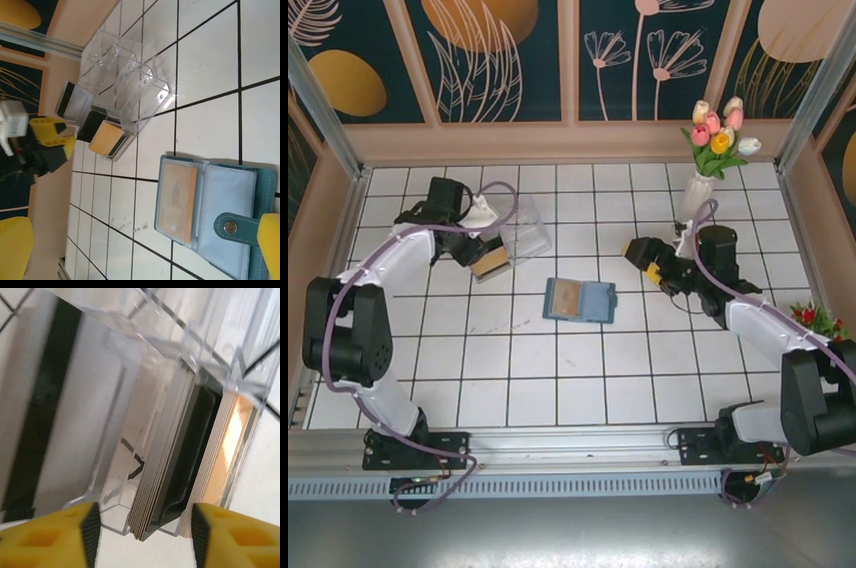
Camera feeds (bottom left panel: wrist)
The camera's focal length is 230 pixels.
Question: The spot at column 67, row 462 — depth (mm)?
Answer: Estimated at 105 millimeters.

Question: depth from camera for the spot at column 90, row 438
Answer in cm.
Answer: 11 centimeters.

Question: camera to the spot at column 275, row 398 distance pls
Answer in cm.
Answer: 16 centimeters or so.

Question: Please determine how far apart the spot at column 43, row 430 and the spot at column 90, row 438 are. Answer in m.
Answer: Around 0.02 meters.

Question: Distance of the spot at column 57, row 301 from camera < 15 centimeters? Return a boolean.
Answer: True

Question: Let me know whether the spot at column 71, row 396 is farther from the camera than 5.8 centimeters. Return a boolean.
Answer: True

